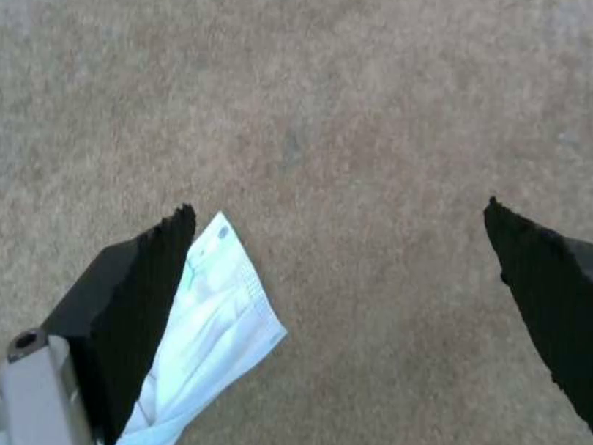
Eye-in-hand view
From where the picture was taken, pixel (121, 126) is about 31 cm away.
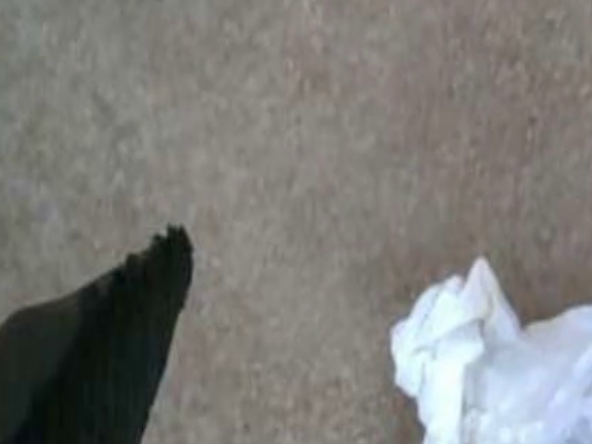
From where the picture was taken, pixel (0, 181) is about 28 cm away.
